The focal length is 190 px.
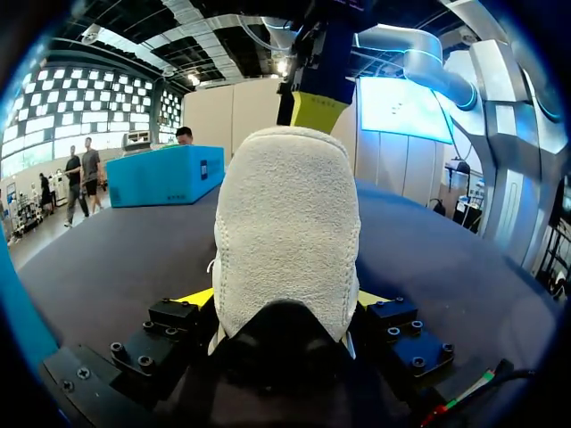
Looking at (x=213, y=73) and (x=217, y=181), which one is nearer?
(x=217, y=181)

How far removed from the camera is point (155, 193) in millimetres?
392

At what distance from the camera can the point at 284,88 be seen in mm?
158

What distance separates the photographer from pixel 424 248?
22.5cm

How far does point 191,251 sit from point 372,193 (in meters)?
0.554

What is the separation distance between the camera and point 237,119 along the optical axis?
2.154 meters

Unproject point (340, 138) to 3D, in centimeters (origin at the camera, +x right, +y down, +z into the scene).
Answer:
(67.1, -95.1, 203.9)

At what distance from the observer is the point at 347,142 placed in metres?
2.039

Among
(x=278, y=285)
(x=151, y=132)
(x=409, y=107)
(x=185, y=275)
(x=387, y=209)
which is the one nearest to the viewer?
(x=278, y=285)

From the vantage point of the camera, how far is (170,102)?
4.648 metres

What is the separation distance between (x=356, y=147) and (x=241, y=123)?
1473 mm

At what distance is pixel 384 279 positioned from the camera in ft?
0.555

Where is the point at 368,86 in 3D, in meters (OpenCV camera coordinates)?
(0.920, -1.441, 1.545)

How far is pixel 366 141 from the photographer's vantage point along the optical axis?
78.77 inches

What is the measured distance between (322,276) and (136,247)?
0.267 meters

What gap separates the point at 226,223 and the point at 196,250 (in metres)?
0.170

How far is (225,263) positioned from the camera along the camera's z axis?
0.259 ft

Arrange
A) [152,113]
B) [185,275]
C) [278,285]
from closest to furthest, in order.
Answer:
1. [278,285]
2. [185,275]
3. [152,113]

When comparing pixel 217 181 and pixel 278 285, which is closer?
pixel 278 285

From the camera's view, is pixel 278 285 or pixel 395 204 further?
pixel 395 204

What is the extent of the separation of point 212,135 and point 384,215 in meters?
2.484

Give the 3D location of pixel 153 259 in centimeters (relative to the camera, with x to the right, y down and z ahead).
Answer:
(-16.4, 5.1, 19.1)

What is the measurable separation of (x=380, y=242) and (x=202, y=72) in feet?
21.919
